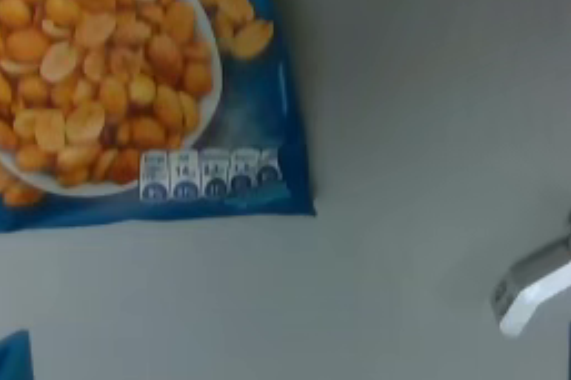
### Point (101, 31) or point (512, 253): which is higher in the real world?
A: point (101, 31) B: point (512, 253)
A

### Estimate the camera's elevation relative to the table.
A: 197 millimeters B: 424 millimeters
B

